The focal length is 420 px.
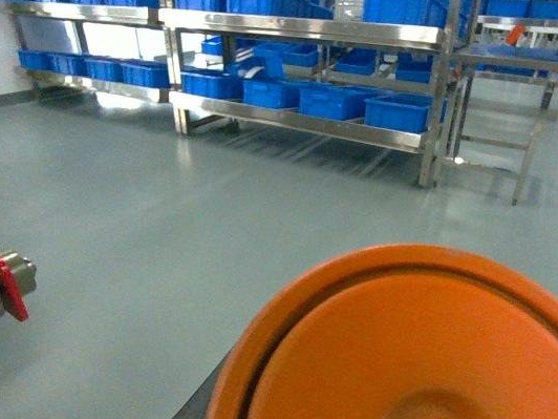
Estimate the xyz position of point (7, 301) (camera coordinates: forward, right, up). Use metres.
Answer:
(0.549, -0.342, -0.118)

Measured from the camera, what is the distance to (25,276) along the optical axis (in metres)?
0.56

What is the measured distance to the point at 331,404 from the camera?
0.11 metres

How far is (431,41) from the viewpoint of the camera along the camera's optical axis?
2.07 meters

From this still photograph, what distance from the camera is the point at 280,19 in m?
2.45

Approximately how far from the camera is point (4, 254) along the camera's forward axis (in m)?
0.58

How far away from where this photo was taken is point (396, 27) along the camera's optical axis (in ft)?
6.99

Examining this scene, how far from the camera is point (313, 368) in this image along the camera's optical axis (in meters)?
0.11

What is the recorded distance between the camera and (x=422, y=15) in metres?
2.06

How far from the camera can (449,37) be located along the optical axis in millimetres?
2125

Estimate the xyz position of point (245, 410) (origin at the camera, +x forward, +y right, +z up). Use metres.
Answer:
(0.110, -0.009, -0.053)

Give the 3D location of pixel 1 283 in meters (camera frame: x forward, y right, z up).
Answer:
(0.540, -0.343, -0.092)
